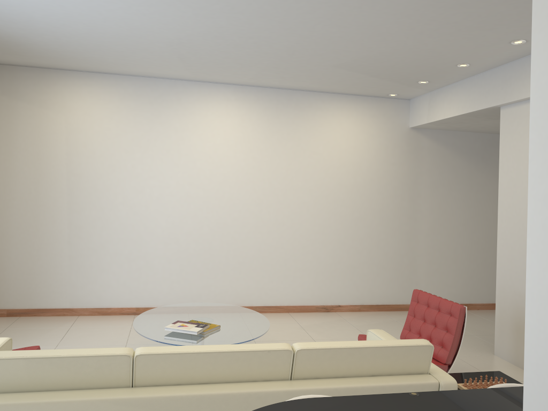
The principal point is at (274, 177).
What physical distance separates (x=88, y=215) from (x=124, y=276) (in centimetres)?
94

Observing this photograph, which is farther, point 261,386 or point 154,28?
point 154,28

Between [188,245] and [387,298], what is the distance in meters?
3.06

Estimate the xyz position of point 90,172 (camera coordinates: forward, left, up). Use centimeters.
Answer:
(622, 241, 6)

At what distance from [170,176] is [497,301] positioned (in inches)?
168

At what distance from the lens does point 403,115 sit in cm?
718

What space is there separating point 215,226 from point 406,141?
123 inches

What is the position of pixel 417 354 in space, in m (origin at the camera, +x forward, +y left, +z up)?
(2.55, -0.77, -0.95)

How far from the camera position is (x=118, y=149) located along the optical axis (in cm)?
630

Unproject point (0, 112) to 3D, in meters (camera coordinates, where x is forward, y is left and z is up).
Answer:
(6.00, 3.46, 0.82)

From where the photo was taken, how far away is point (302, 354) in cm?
240

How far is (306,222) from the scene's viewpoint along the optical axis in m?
6.82

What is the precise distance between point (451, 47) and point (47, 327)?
545cm

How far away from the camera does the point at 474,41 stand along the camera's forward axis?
446 cm

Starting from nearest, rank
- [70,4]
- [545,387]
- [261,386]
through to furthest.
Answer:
1. [545,387]
2. [261,386]
3. [70,4]

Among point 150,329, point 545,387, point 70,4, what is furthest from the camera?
point 150,329

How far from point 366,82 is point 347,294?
9.96 feet

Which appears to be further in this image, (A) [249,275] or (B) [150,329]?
(A) [249,275]

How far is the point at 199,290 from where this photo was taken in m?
6.48

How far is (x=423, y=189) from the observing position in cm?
722

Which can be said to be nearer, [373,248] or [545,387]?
[545,387]

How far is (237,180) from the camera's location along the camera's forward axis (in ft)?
21.7

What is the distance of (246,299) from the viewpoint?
21.7 feet
